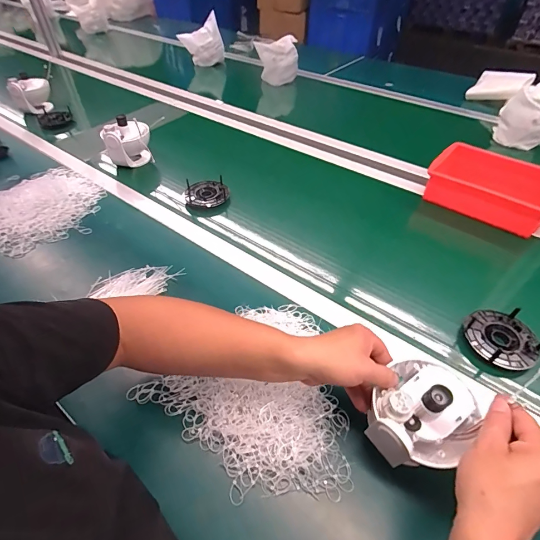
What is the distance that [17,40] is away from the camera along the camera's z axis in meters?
1.572

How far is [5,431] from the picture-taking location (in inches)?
8.60

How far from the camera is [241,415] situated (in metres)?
0.428

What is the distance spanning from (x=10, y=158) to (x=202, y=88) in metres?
0.905

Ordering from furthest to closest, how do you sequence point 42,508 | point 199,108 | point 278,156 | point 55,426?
point 199,108
point 278,156
point 55,426
point 42,508

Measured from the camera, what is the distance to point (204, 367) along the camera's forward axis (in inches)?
15.34

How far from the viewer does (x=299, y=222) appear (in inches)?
41.45

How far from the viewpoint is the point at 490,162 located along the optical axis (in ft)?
2.588

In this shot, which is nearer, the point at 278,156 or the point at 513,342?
the point at 513,342

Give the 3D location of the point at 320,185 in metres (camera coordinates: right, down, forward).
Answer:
(0.147, -0.244, 1.010)

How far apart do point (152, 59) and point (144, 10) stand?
0.249 m

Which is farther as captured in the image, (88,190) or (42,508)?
(88,190)

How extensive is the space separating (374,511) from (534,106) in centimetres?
100.2

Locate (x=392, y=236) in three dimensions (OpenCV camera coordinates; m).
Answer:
(0.329, -0.090, 0.937)

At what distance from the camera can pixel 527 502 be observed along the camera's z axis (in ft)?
0.870

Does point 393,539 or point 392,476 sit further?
point 392,476

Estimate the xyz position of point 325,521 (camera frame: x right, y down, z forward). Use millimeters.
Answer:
(61, 277, 375)

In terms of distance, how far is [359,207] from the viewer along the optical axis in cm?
97.3

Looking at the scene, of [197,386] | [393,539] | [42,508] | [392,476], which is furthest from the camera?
[197,386]

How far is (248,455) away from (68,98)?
4.142ft

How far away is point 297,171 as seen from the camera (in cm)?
101.2

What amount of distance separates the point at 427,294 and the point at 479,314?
0.382 m

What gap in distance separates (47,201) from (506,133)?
1.164 m
